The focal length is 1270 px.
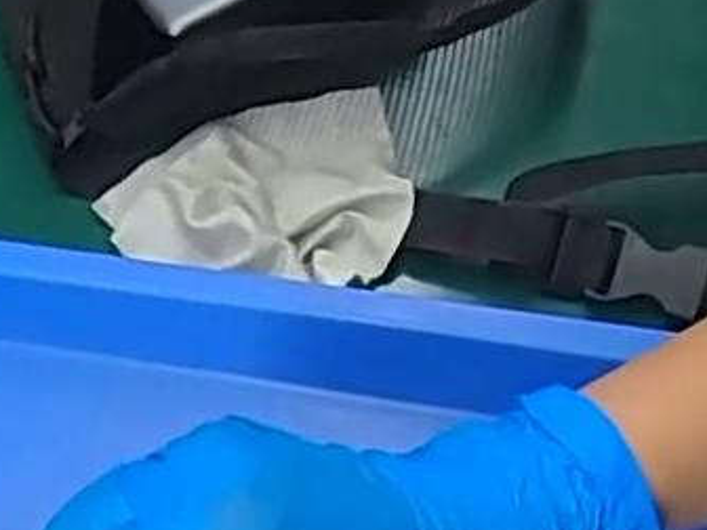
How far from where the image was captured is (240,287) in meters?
0.440

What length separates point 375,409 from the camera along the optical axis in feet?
1.477

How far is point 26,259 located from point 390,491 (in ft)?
0.660

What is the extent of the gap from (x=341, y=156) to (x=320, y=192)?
2.1cm

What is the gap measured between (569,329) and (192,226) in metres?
0.147

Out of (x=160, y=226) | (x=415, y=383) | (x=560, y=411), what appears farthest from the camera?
(x=160, y=226)

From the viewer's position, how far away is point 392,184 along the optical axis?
1.599 feet

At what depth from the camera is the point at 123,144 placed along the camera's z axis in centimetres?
52.5

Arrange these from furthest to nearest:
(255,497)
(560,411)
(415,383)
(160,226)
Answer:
(160,226), (415,383), (560,411), (255,497)

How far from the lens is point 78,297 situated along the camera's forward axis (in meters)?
0.448

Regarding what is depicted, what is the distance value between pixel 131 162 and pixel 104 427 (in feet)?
0.375

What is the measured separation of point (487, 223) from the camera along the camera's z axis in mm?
474

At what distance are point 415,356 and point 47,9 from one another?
0.223 m

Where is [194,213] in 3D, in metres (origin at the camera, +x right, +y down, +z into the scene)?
(-0.061, -0.020, 0.481)

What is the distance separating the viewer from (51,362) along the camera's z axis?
46.1cm

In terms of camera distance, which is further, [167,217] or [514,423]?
[167,217]

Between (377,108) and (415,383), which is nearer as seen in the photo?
(415,383)

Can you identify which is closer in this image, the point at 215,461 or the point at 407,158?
the point at 215,461

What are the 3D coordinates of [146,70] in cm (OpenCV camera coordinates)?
(-8.2, -7.7, 49.3)

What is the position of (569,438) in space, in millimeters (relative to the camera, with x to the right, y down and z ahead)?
(55, 44, 330)

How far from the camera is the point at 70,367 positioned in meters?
0.461

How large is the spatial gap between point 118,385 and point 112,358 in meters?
0.011

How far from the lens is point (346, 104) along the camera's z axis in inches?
20.94
